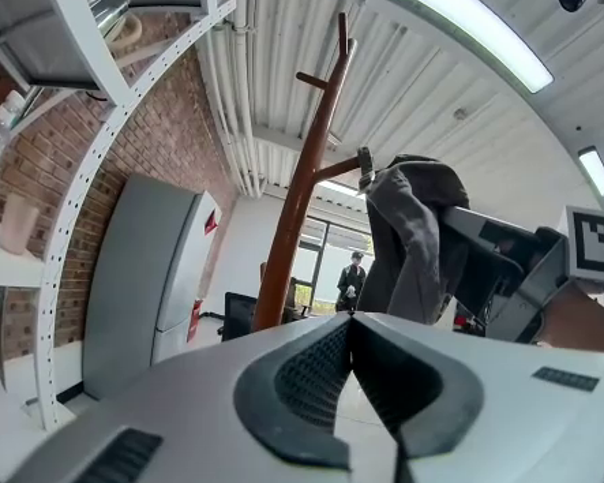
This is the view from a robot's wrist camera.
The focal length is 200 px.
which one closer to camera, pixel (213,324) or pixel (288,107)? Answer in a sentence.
In this photo, of pixel (213,324) and pixel (288,107), the one closer to the camera is pixel (288,107).
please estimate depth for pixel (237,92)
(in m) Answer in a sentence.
In camera coordinates, pixel (237,92) has a depth of 1.67 m.
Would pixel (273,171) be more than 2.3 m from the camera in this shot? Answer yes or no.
Yes
